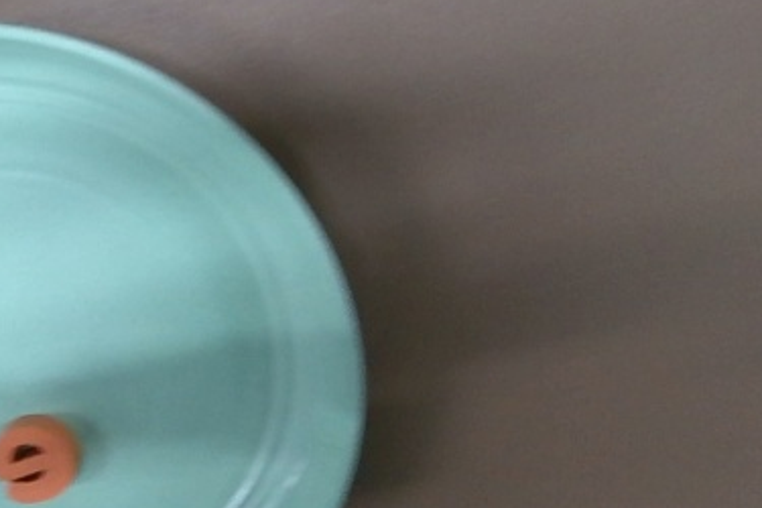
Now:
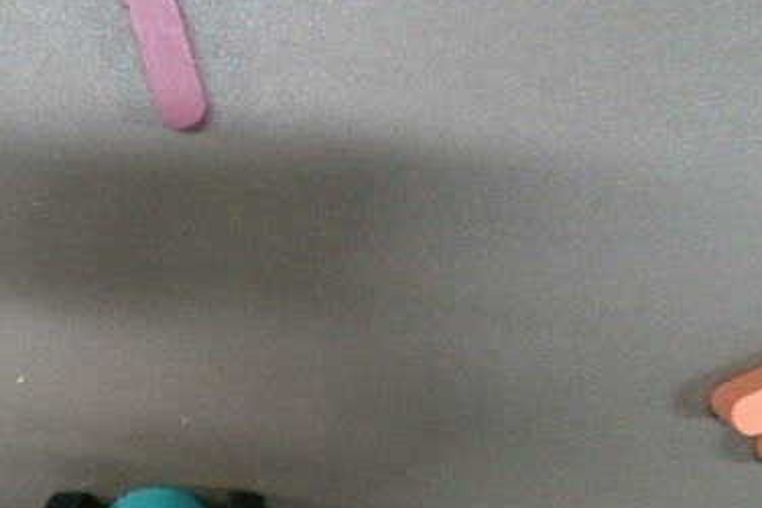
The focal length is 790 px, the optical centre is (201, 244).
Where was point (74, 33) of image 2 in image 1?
out of view
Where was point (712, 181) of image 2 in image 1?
out of view
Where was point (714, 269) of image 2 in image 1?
out of view
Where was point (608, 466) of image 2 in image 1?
out of view
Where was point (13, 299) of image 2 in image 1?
out of view
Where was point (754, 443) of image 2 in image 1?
out of view
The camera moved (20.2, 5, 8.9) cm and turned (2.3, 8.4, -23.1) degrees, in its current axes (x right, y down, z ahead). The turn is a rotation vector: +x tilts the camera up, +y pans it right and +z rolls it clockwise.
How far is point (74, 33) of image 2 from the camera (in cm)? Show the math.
Same point in image 1: out of view, so can't triangulate
Depth by eye ≈ 13.5 cm
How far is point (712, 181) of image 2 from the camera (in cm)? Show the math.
Same point in image 1: out of view, so can't triangulate
Depth by eye ≈ 14.2 cm
